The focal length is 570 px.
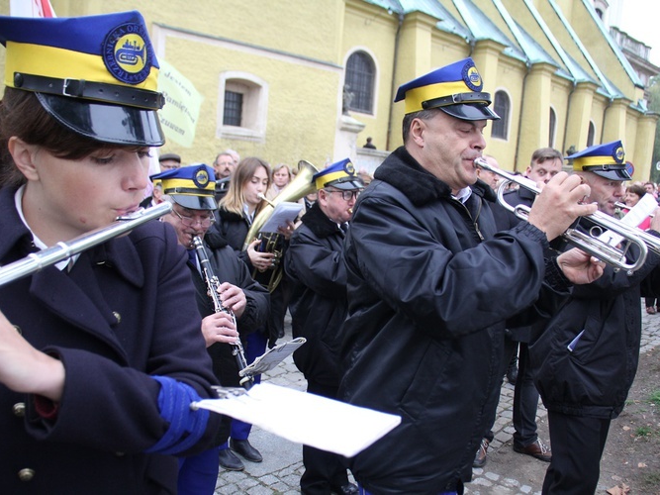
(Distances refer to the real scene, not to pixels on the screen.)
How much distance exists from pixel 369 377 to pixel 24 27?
1.68m

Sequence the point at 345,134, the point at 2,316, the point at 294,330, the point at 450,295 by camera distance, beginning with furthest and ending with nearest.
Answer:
the point at 345,134
the point at 294,330
the point at 450,295
the point at 2,316

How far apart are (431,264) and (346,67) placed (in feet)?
60.9

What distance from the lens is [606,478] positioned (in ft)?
15.1

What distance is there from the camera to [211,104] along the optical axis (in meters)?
13.3

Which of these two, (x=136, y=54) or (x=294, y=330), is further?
(x=294, y=330)

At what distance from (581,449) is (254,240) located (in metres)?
3.22

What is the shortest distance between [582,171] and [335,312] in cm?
204

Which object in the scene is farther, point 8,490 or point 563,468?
point 563,468

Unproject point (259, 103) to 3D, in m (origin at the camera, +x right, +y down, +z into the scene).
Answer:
(-1.75, -3.58, 14.24)

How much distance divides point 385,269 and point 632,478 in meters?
3.77

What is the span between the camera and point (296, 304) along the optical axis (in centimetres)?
431

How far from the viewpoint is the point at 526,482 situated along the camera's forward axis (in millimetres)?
4432

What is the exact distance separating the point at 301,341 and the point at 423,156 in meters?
1.08

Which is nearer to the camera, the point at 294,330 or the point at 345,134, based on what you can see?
the point at 294,330

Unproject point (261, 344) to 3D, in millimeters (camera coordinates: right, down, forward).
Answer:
(-581, 822, 4874)

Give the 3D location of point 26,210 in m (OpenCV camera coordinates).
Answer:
(-0.77, -0.09, 1.47)

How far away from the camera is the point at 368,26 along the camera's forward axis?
64.2ft

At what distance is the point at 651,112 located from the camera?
110 feet

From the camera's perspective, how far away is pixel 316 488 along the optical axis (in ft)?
12.6

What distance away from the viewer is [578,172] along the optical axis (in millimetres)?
4144

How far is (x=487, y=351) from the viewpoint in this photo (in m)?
2.35

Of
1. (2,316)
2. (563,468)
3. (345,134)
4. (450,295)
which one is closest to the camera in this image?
(2,316)
